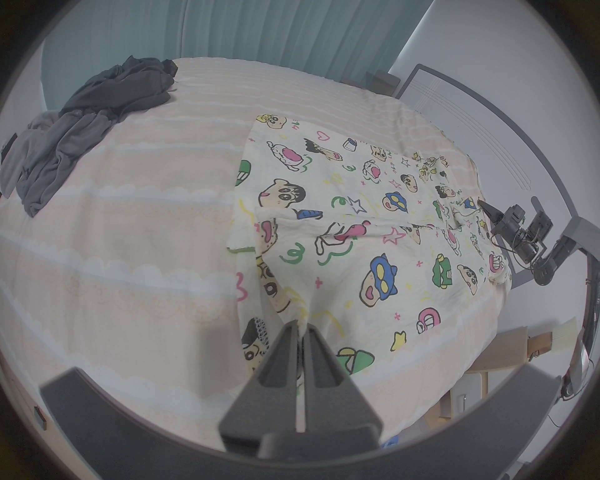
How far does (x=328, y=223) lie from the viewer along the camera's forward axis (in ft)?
0.427

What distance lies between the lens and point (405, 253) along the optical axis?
15.1 centimetres

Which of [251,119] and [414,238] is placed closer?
[414,238]

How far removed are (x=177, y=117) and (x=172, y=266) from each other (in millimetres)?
246

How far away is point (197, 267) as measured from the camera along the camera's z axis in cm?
10.2

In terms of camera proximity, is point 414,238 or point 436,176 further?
point 436,176

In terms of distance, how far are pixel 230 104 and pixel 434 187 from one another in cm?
48.8

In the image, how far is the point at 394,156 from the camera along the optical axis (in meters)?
0.285

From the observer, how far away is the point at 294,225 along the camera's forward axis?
124 millimetres

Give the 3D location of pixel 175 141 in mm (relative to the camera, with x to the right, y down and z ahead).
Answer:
(-153, -122, 151)

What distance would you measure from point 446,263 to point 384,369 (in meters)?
0.163

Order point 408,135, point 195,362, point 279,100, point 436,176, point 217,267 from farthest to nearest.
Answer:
point 408,135 → point 436,176 → point 279,100 → point 217,267 → point 195,362

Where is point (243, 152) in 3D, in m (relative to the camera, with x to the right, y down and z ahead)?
(-0.062, -0.098, 0.163)

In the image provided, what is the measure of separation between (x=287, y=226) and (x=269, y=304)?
58 millimetres

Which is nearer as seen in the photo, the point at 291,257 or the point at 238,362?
the point at 238,362

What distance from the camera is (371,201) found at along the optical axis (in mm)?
197

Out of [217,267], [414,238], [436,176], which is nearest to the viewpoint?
[217,267]

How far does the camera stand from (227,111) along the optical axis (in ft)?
0.701

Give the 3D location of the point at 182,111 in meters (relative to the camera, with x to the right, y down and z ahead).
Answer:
(-0.194, -0.214, 0.187)

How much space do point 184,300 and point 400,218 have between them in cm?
24.9

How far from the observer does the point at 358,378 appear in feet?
0.310

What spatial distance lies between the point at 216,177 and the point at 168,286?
0.108 meters

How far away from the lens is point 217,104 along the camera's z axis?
220 millimetres
